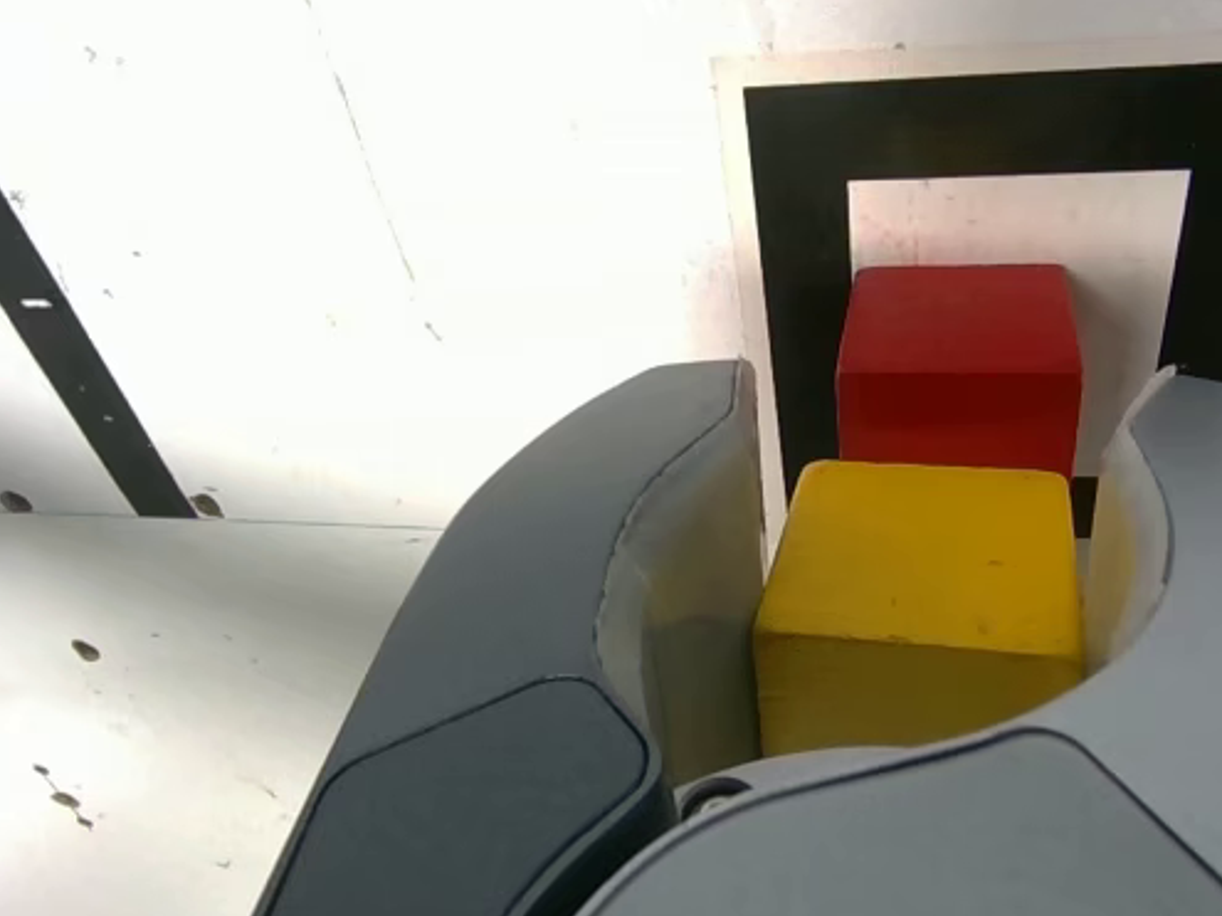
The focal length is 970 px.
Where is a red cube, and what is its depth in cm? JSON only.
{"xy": [961, 371], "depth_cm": 15.6}
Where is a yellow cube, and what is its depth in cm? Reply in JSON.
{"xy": [966, 574], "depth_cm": 11.9}
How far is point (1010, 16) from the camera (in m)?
0.159
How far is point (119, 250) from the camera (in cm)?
21.7
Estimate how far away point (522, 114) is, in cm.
18.2
